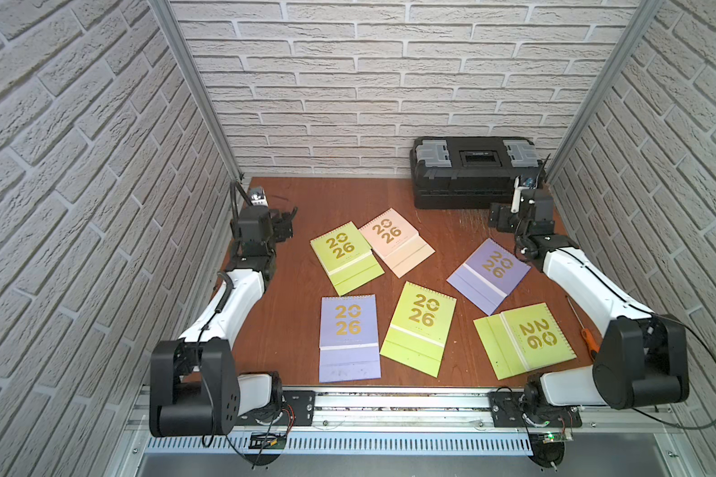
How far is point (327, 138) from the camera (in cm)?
115.0
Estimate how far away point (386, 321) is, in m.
0.885
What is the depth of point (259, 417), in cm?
69.3
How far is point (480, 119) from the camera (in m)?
1.098
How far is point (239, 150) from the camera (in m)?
1.187
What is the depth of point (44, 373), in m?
0.547
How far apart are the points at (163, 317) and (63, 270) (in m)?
0.336
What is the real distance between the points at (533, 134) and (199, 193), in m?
1.124
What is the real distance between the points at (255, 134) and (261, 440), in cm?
89.2
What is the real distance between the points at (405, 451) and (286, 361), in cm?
34.2
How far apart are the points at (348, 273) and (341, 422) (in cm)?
37.8
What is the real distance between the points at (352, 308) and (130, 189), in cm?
60.0
